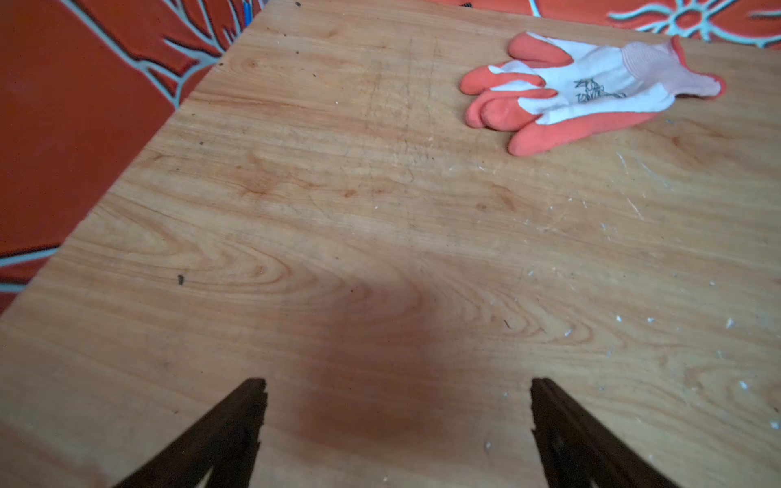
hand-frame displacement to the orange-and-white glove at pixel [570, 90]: Right: 5.9 inches; up: 3.4 inches; forward: 7.9 inches.
